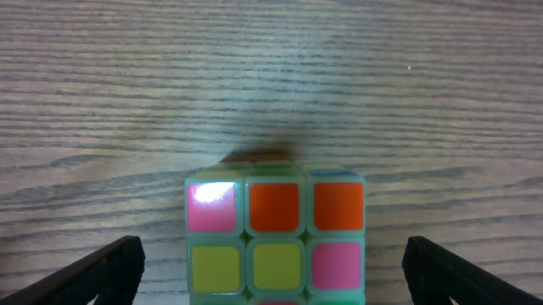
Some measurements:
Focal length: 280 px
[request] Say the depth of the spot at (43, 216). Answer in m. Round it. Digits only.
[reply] 0.14
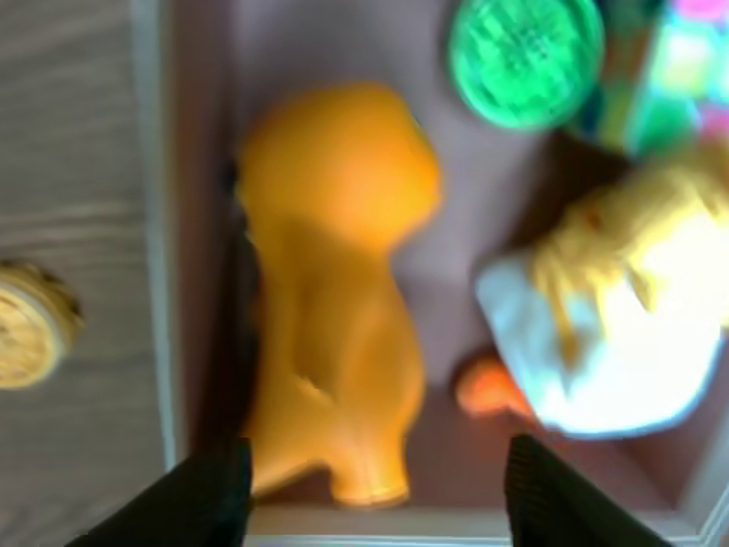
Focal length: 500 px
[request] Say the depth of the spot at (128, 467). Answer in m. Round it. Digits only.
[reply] 0.27
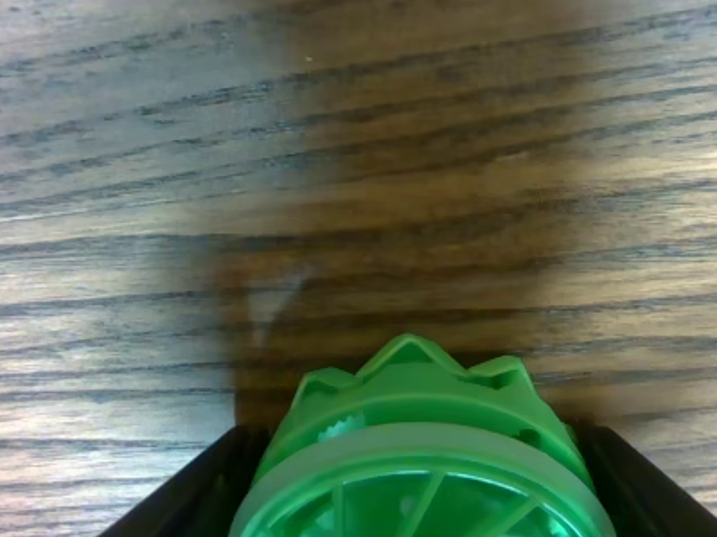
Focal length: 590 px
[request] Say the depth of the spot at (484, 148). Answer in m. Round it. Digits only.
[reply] 0.08
